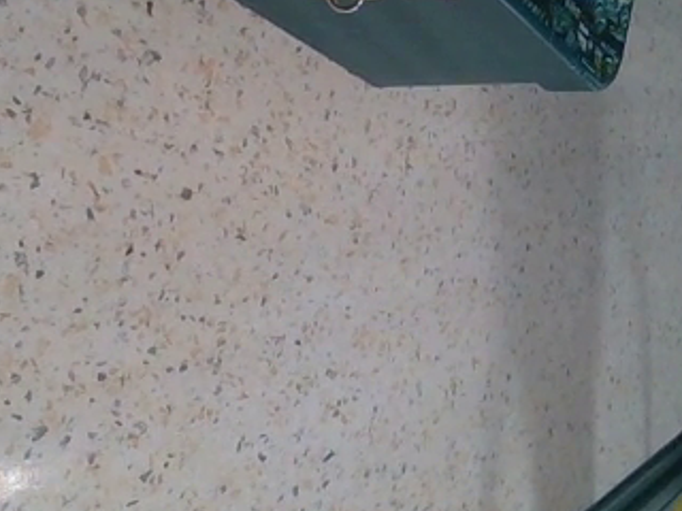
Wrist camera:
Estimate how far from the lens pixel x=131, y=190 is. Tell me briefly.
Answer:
Pixel x=131, y=190 has a depth from the camera of 0.201 metres.
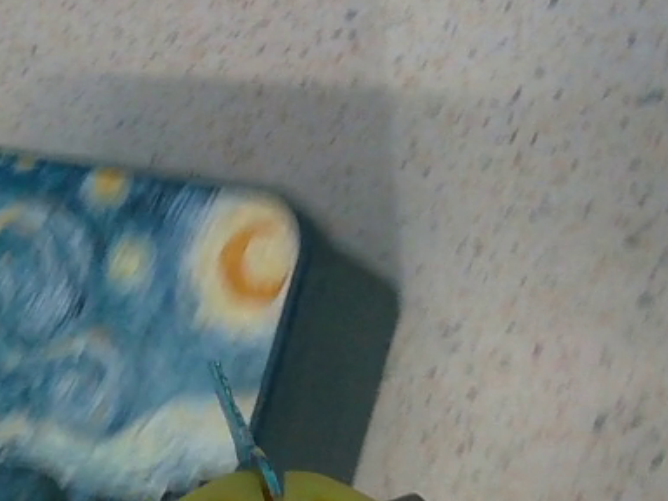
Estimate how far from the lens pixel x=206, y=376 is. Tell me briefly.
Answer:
Pixel x=206, y=376 has a depth from the camera of 0.158 metres.
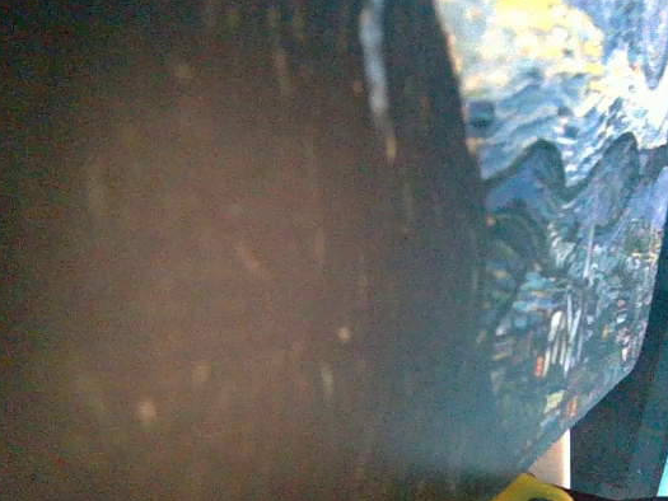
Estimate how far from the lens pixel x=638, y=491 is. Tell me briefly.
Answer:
Pixel x=638, y=491 has a depth from the camera of 0.541 metres.
